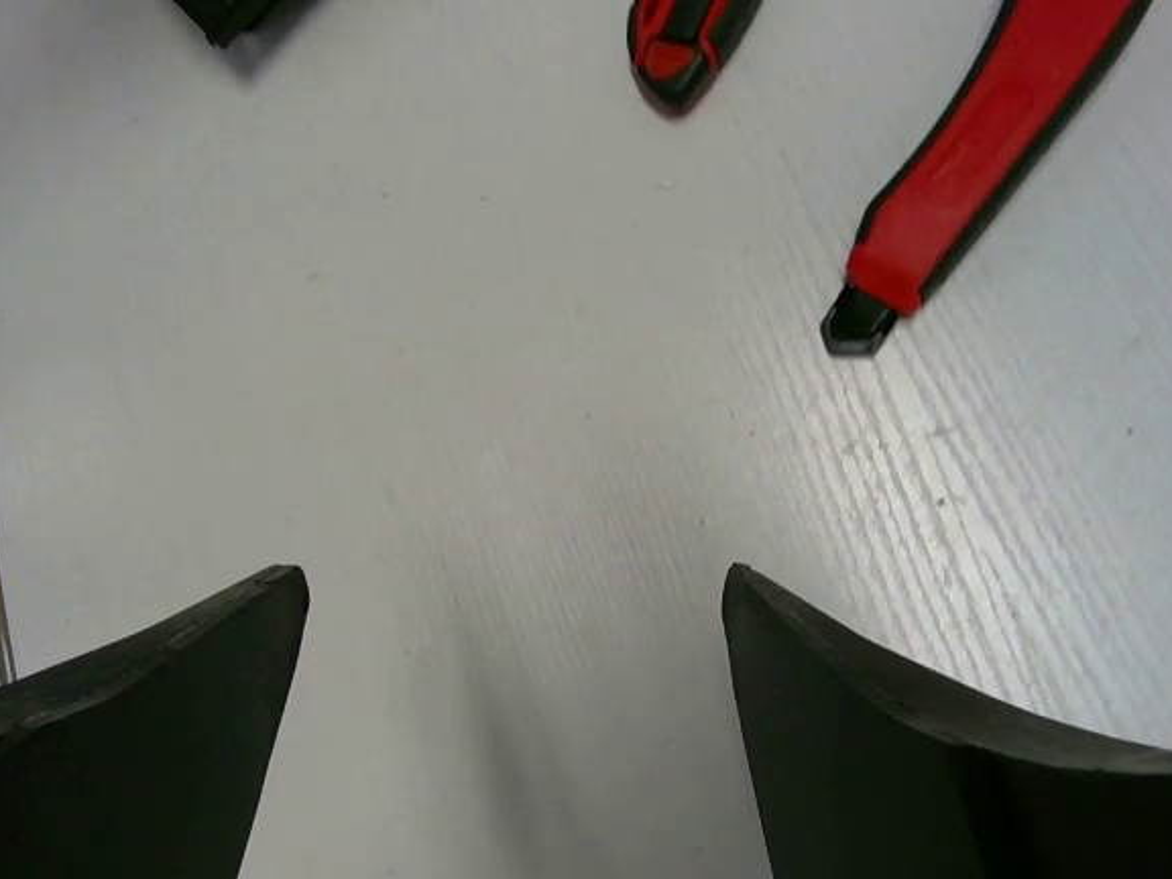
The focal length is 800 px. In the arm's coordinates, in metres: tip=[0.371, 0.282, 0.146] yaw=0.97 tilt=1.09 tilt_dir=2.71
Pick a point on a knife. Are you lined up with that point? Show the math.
Knife: at (983, 143)
Spot straight below the gripper: (645, 613)
Gap right in the picture ≈ 0.110 m
Gap up in the picture ≈ 0.137 m
Picture right, in the arm's axes = (cos(yaw), sin(yaw)) = (cos(0.97), sin(0.97)) = (0.565, 0.825)
Picture up, in the arm's axes = (-sin(yaw), cos(yaw)) = (-0.825, 0.565)
Move = gap right × picture right + gap up × picture up = 0.110 × (0.565, 0.825) + 0.137 × (-0.825, 0.565) = (-0.051, 0.168) m
Goal = tip + move = (0.371, 0.282) + (-0.051, 0.168) = (0.320, 0.450) m
Length of the move = √((-0.051)² + 0.168²) = 0.176 m
Lined up (within 0.02 m)? 0.176 ≥ 0.02, so no
